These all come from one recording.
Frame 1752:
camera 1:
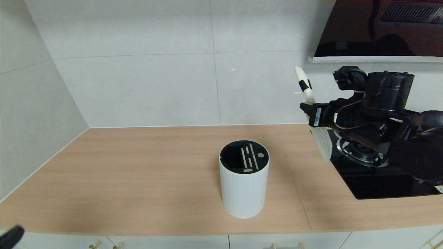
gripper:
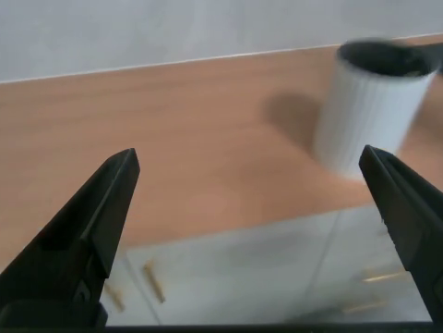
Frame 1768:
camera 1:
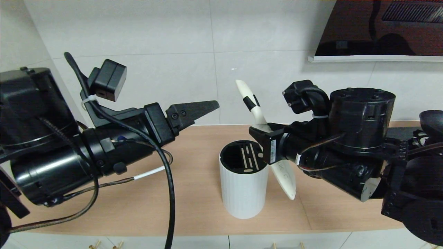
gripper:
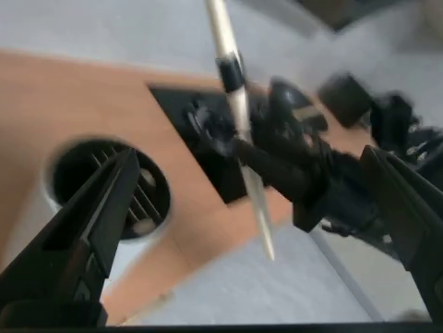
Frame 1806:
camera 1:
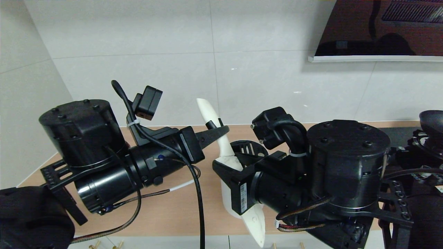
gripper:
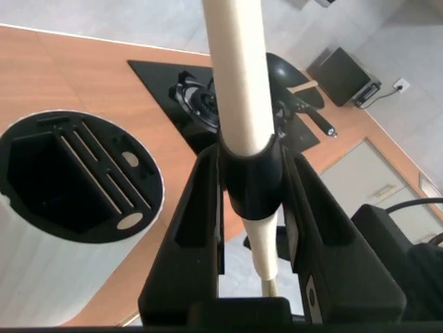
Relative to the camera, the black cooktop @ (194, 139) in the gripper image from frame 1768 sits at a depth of 82.9 centimeters.
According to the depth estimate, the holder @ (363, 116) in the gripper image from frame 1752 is 44.2 centimeters from the camera.
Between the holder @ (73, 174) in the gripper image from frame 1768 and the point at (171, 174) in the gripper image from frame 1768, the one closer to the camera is the holder @ (73, 174) in the gripper image from frame 1768.
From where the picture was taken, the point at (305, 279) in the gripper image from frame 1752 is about 78.2 centimeters away.
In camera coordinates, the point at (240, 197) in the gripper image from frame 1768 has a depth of 79.8 centimeters.
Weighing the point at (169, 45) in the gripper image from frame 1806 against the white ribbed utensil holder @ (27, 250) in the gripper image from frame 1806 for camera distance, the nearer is the white ribbed utensil holder @ (27, 250) in the gripper image from frame 1806.
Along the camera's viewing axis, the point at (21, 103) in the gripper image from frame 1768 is 54.7 centimeters out.
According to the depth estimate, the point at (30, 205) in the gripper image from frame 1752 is 52.2 centimeters from the camera.
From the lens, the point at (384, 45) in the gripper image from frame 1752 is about 48.4 centimeters away.
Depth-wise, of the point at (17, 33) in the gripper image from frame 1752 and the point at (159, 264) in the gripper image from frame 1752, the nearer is the point at (159, 264) in the gripper image from frame 1752.
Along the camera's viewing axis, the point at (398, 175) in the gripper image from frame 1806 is 153.2 centimeters out.
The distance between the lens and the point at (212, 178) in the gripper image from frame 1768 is 77.8 centimeters.
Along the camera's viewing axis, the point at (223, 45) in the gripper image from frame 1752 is 89.8 centimeters out.
